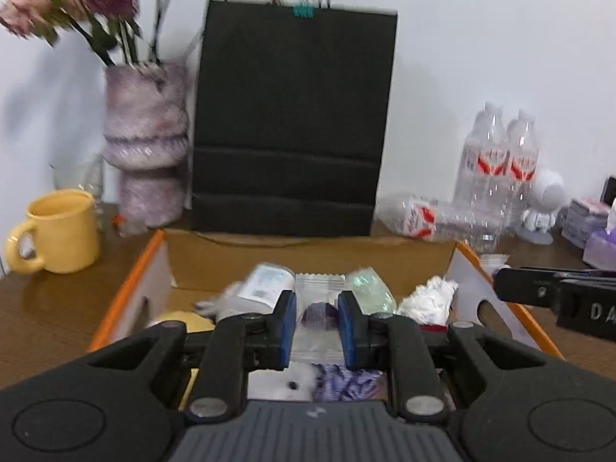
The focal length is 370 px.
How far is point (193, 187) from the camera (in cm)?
47.9
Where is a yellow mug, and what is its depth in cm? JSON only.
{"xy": [57, 231], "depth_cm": 35.4}
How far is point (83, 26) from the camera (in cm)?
38.5
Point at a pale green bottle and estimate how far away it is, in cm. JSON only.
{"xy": [370, 286], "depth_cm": 31.6}
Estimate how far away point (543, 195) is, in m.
0.568
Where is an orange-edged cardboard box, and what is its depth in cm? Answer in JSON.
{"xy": [133, 288], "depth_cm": 26.8}
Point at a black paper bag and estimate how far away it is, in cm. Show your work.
Position in the image: (294, 115)
Endpoints: (195, 111), (386, 123)
Span in pixels = sqrt((386 - 195)^2 + (123 - 111)^2) = 191 px
Actual span: about 24.9 cm
Depth = focal length * actual span / span in pixels = 370 * 24.9 / 191 = 48.2 cm
